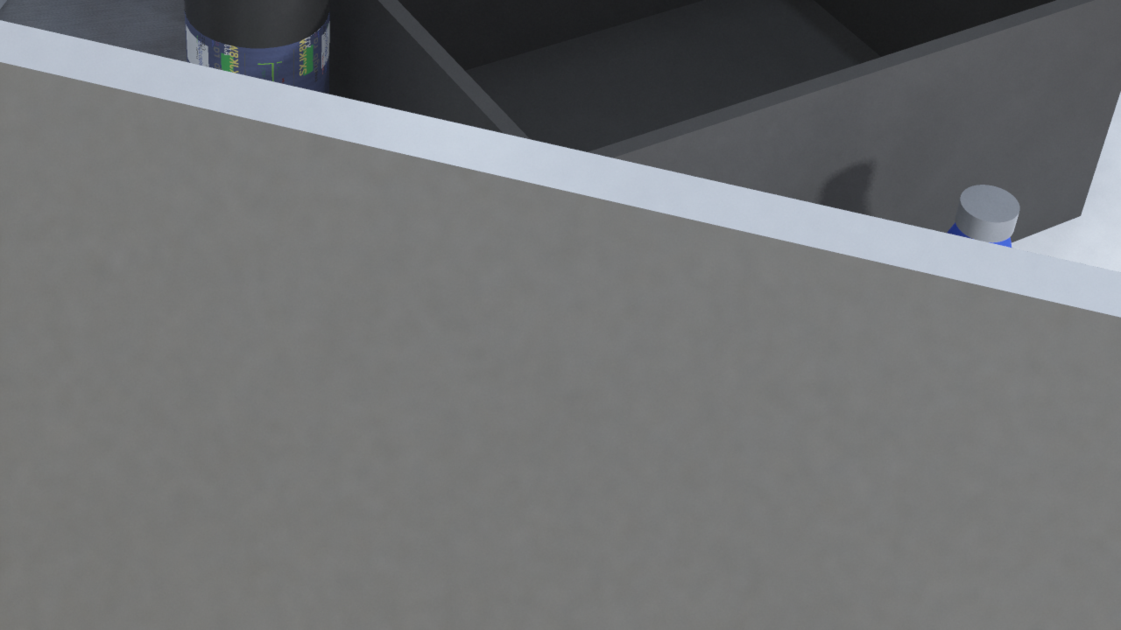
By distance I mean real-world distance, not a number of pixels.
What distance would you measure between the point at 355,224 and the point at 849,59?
791 mm

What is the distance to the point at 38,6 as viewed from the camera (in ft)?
4.368

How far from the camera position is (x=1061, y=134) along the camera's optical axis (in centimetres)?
120.2

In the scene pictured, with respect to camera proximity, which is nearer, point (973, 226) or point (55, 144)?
point (55, 144)

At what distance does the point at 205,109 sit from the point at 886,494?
0.240m

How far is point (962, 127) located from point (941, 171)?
0.029 meters

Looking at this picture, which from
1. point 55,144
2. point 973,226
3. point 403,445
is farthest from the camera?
point 973,226

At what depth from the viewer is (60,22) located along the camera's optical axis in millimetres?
1320

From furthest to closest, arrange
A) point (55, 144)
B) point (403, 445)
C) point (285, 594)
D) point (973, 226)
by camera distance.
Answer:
point (973, 226) > point (285, 594) > point (403, 445) > point (55, 144)

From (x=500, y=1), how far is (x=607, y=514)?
673 mm

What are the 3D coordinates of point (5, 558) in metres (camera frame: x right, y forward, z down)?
(-0.210, 0.789, 0.092)

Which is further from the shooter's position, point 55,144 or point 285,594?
point 285,594

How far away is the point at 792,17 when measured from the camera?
140.3cm

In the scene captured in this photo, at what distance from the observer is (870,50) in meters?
1.381

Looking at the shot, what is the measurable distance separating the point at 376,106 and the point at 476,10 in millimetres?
684

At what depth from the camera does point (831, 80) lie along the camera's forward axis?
41.74 inches

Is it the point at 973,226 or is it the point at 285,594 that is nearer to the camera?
the point at 285,594

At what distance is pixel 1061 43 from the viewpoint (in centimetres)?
114.6

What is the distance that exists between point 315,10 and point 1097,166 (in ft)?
1.714

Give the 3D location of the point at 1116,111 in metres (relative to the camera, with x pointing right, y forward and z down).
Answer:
(0.361, 1.357, -0.132)

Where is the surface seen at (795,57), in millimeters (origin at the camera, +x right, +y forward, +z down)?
(154, 1368, -169)

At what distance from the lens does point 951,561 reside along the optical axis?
66.2 centimetres

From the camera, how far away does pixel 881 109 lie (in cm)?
109.2
